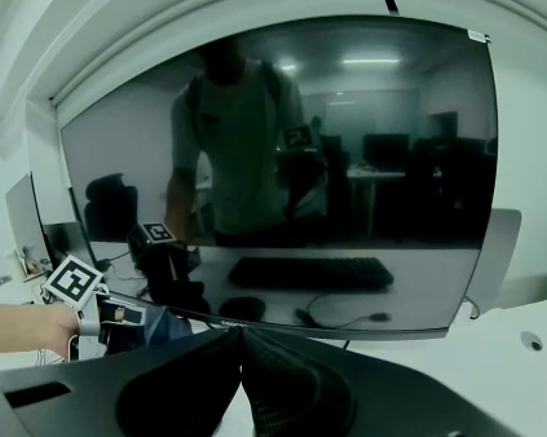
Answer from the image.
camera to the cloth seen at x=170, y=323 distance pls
approximately 25.3 centimeters
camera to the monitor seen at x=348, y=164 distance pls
approximately 17.9 centimeters
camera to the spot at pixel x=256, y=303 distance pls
approximately 24.9 centimeters
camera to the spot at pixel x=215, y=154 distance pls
approximately 19.6 centimeters
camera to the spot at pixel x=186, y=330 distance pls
approximately 27.4 centimeters
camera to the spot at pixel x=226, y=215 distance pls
approximately 21.5 centimeters
